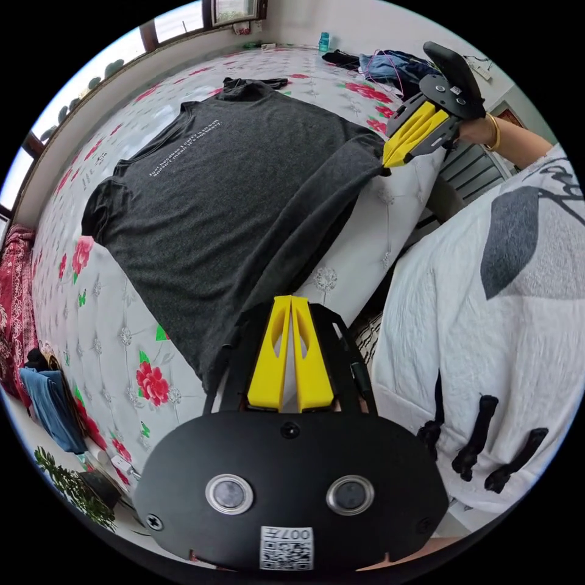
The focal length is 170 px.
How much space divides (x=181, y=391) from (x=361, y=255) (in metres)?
0.34

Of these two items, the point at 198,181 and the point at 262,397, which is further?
the point at 198,181

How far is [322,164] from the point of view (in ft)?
0.79

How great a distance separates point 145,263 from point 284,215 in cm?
23.3

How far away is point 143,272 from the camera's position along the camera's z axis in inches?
8.11

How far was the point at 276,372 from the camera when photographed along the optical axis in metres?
0.07

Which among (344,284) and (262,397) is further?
(344,284)

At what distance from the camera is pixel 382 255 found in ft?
0.79

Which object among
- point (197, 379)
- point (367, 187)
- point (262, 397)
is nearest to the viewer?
point (262, 397)

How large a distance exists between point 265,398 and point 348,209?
10.23 inches

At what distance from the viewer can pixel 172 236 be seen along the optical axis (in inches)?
8.50

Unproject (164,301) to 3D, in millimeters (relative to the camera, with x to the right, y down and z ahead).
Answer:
(-194, 8, 209)

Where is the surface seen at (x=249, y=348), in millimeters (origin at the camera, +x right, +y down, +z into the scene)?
(-23, 26, 82)

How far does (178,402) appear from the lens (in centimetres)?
19.8

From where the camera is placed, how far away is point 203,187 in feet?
0.74

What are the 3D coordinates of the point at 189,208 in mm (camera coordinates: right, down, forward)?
(-169, -140, 221)

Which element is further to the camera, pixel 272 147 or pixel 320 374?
pixel 272 147

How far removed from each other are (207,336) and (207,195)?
0.21m

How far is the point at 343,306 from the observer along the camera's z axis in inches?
8.92

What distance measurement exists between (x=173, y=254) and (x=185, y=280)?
0.05 m

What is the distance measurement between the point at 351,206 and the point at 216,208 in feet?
0.68

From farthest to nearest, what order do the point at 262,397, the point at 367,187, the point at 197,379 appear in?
1. the point at 367,187
2. the point at 197,379
3. the point at 262,397

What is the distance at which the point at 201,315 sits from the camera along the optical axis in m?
0.21
